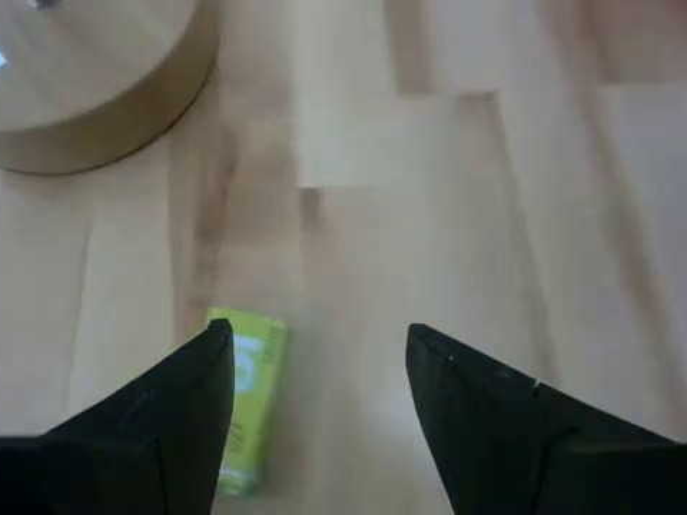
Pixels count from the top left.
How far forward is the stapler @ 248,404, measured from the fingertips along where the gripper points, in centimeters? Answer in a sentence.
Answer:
The approach-axis offset between the TCP and the stapler @ 248,404 is 4.2 centimeters.
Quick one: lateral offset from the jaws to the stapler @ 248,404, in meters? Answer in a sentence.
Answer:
With respect to the gripper tips, the lateral displacement of the stapler @ 248,404 is 0.022 meters to the left.
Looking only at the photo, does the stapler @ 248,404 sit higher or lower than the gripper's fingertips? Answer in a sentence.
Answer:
The stapler @ 248,404 is lower in the photo.
